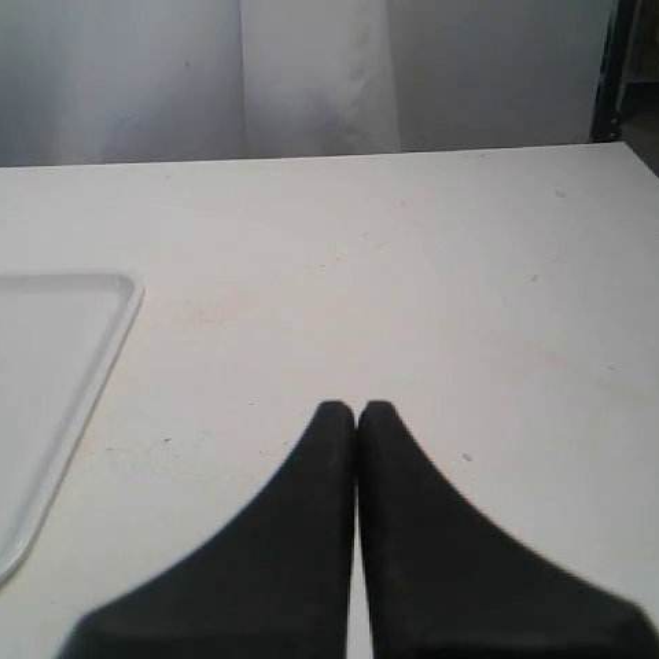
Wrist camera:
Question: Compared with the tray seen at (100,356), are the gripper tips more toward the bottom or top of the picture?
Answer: bottom

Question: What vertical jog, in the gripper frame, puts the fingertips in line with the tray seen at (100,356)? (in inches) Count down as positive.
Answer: 4.2

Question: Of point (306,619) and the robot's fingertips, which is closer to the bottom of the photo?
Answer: point (306,619)

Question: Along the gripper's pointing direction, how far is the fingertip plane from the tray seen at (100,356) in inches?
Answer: 11.3

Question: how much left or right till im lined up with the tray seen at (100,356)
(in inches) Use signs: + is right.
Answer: -6.0

